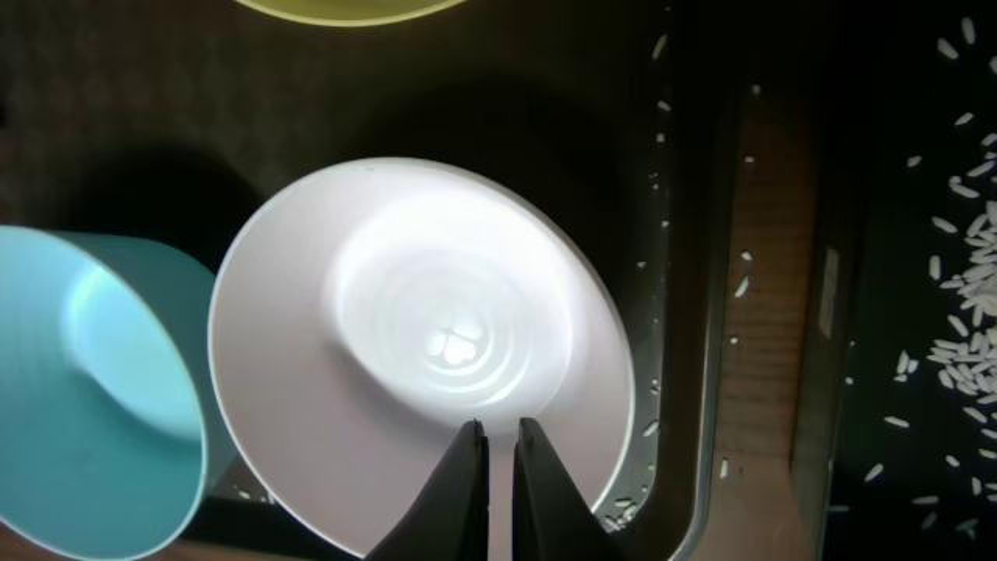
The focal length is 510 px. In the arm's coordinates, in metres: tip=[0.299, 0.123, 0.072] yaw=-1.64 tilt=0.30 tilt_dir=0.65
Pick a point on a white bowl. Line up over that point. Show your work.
White bowl: at (413, 312)
Spot straight below the gripper: (540, 337)
Offset right in the image ≈ -0.046 m
Offset up in the image ≈ 0.006 m
Image right, in the arm's axes = (cos(yaw), sin(yaw)) = (cos(-1.64), sin(-1.64)) = (-0.069, -0.998)
Image up, in the arm's axes = (-sin(yaw), cos(yaw)) = (0.998, -0.069)
Move = offset right × image right + offset up × image up = -0.046 × (-0.069, -0.998) + 0.006 × (0.998, -0.069) = (0.009, 0.045) m
Goal = tip + move = (0.299, 0.123) + (0.009, 0.045) = (0.308, 0.168) m
Length of the move = √(0.009² + 0.045²) = 0.046 m
Lined up before the move (within 0.02 m)? 0.046 ≥ 0.02, so no
